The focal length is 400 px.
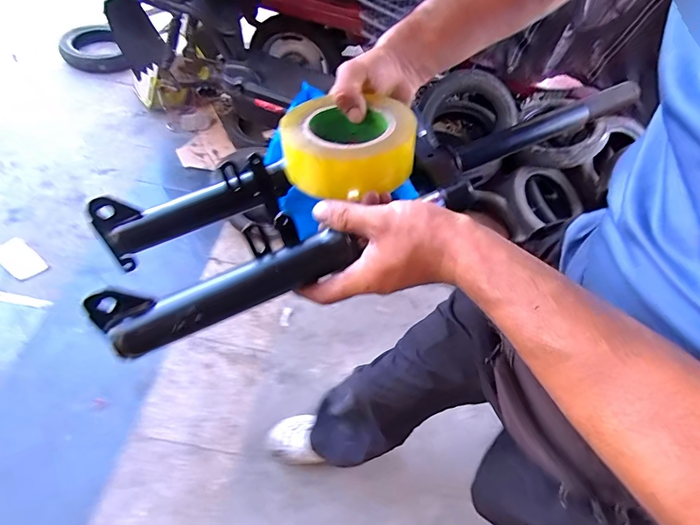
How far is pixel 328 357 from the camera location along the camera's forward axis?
1273mm

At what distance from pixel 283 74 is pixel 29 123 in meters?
1.036

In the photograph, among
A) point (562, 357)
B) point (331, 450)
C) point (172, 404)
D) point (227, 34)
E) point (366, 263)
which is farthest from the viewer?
point (227, 34)

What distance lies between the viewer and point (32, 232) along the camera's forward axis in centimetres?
135.2

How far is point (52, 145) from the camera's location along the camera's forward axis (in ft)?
5.284

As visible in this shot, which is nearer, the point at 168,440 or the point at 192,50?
the point at 168,440

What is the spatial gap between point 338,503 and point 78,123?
1778 millimetres

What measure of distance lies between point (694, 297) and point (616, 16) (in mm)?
2137

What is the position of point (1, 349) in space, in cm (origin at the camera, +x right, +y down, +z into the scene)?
(-99.6, 24.9, 113.9)

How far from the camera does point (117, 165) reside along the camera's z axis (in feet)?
5.191

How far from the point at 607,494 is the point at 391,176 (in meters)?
0.374

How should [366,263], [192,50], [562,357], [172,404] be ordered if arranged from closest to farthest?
[562,357]
[366,263]
[172,404]
[192,50]

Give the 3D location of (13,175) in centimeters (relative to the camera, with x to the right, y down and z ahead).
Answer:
(-124.8, -32.2, 148.1)

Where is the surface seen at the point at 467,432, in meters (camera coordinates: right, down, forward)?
(0.330, 0.478, 1.121)

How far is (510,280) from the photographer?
10.24 inches

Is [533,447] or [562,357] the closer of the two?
[562,357]

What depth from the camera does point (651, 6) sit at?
154.9cm

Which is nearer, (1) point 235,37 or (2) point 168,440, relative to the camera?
(2) point 168,440

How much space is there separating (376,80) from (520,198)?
1.413 metres

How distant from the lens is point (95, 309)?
29.7 centimetres

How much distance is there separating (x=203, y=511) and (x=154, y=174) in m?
1.277

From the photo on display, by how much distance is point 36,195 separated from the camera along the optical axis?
55.58 inches

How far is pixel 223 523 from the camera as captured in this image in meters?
0.995
